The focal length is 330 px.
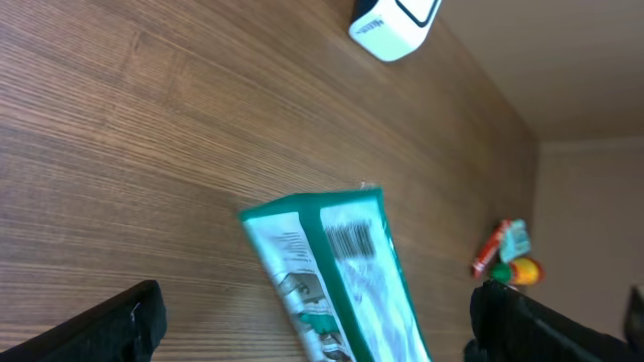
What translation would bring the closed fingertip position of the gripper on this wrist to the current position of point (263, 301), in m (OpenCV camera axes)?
(-0.058, 0.085, 0.228)

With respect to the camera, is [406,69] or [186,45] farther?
[406,69]

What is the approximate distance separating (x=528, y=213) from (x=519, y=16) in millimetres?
504

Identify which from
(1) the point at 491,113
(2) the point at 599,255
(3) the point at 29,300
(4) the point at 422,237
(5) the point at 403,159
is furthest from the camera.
(2) the point at 599,255

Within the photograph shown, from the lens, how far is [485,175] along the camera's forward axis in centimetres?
65.7

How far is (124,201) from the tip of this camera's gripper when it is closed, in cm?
21.4

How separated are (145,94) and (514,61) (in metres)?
0.637

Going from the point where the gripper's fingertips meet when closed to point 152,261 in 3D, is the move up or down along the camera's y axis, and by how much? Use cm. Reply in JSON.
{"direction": "down", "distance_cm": 3.0}

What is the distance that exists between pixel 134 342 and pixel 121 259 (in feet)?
0.637

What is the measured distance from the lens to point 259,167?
322mm

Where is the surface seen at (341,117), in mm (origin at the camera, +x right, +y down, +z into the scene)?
(23, -78, 396)

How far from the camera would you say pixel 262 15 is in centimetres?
32.5

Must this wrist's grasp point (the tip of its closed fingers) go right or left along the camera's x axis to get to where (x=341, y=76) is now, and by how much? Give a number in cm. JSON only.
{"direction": "right", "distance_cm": 2.4}

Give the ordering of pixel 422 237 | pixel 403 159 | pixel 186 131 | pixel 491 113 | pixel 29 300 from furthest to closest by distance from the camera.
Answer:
pixel 491 113 → pixel 422 237 → pixel 403 159 → pixel 186 131 → pixel 29 300

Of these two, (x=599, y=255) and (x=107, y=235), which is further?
(x=599, y=255)

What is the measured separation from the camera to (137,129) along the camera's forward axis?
25.2 cm

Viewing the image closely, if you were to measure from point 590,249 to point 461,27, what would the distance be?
61.0 centimetres

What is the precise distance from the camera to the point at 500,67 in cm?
63.9

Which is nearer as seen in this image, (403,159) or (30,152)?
(30,152)

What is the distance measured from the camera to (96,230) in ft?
0.769

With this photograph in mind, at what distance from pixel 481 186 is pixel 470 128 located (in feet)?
0.393

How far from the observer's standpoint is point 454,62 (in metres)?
0.577

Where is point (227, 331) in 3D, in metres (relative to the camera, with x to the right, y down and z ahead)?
(-0.088, 0.138, 0.300)

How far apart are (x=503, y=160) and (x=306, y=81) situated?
0.550m

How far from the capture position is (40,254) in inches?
8.45

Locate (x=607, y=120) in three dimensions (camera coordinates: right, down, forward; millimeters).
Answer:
(642, -139, 729)

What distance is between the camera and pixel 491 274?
64.8 cm
